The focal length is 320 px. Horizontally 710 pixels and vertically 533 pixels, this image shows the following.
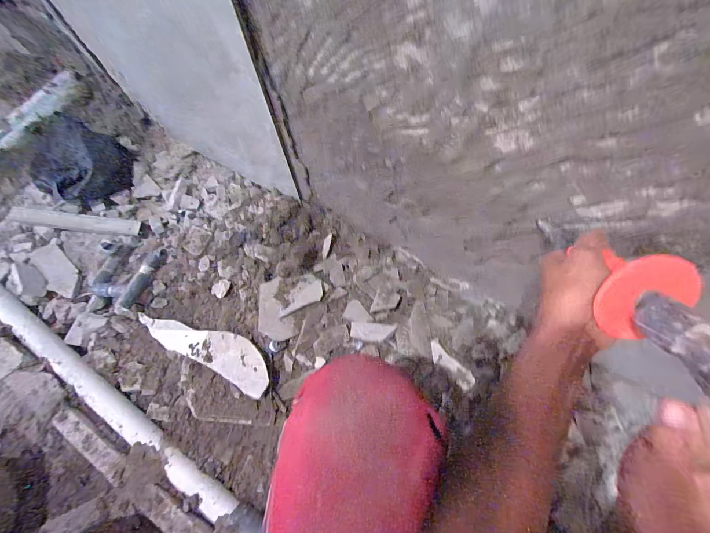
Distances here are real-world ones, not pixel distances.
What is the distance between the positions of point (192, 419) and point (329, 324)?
13.04 inches

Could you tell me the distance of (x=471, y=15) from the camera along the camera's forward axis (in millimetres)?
276

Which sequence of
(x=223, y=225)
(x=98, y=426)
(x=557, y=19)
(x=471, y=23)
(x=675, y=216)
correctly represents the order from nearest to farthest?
(x=557, y=19) → (x=471, y=23) → (x=675, y=216) → (x=98, y=426) → (x=223, y=225)

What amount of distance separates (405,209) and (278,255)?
0.288 metres

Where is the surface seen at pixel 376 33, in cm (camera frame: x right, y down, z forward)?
(2.3, -24.5, 34.0)

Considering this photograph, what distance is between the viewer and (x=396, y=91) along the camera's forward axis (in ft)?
1.259

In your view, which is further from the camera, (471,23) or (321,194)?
(321,194)

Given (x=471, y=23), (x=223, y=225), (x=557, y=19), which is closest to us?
(x=557, y=19)

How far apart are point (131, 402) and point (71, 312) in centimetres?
28.2

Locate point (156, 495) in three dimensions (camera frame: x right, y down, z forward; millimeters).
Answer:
(-364, 418, 590)

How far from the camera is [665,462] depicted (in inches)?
9.49

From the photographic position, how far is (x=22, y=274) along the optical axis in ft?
2.662

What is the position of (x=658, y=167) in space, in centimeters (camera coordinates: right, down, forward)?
(27.7, -9.0, 29.4)

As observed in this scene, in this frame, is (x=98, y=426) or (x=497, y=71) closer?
(x=497, y=71)

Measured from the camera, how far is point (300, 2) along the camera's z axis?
357mm

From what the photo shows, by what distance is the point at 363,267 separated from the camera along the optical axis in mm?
715

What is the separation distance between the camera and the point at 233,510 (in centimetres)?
57.5

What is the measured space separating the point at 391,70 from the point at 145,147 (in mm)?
870

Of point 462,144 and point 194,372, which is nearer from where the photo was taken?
point 462,144

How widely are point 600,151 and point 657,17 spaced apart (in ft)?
0.373

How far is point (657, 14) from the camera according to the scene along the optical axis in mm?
216

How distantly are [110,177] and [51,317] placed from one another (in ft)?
1.271

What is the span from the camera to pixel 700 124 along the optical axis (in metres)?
0.250
